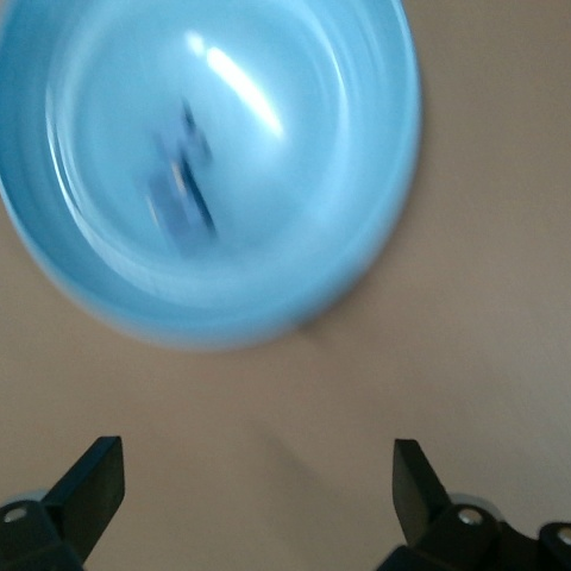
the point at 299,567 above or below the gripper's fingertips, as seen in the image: below
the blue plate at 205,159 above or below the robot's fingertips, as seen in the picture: above
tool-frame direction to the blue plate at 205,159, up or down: up
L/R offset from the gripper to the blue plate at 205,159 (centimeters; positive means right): -3
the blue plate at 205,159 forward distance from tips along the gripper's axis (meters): 0.07
